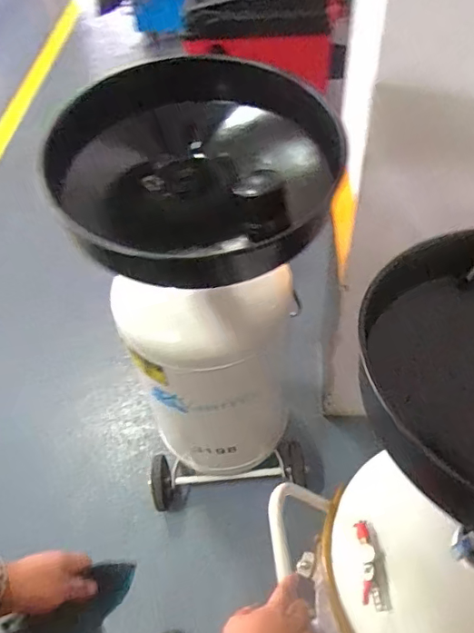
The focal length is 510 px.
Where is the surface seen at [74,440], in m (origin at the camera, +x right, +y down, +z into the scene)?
(-0.540, 0.414, 1.675)

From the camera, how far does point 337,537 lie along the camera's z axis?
790mm

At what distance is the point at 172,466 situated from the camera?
4.718 ft

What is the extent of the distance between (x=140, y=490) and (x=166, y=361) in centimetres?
61.7

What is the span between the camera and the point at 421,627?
0.71 metres

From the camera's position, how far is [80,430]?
1681 mm

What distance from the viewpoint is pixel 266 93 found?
884 millimetres

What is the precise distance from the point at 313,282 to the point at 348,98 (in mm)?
454

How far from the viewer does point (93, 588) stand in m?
0.62

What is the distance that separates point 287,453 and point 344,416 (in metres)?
0.27

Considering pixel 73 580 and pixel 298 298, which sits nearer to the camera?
pixel 73 580

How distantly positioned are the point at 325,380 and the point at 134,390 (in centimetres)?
64.2

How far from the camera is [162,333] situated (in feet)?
3.41

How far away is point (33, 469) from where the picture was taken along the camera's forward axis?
167.2 cm

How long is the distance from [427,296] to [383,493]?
1.082 ft

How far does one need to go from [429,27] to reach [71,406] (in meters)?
1.52

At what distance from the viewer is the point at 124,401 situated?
5.597 feet

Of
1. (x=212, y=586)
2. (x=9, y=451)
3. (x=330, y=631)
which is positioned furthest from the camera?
(x=9, y=451)

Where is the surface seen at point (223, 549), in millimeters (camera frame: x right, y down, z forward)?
(-36, 638, 1369)

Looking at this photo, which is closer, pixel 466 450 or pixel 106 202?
pixel 466 450

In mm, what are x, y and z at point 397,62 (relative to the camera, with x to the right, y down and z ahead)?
(308, -486, 994)

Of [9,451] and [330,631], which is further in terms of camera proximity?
[9,451]

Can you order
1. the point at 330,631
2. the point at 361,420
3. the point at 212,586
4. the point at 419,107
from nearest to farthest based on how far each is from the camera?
the point at 419,107 → the point at 330,631 → the point at 212,586 → the point at 361,420
